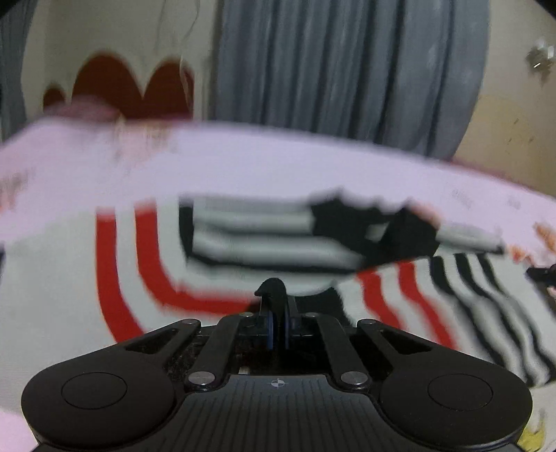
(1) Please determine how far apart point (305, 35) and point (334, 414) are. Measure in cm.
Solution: 146.6
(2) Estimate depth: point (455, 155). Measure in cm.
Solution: 130.7
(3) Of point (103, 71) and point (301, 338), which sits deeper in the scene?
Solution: point (103, 71)
